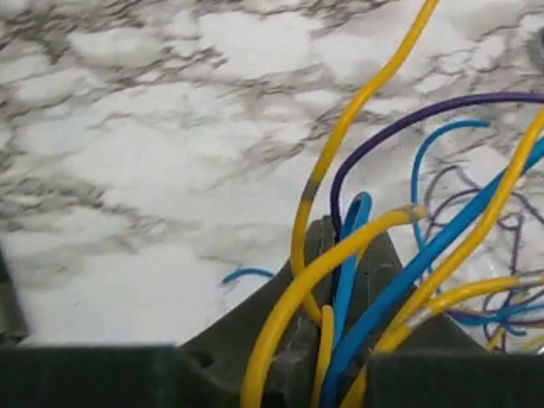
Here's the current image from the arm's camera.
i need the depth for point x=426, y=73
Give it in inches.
13.6in
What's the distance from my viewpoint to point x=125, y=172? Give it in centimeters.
28.8cm
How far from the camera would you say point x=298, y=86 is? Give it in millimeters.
324mm
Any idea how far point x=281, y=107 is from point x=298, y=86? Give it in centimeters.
1.5cm
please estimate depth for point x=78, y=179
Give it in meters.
0.283m
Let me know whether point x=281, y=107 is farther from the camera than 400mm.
nope
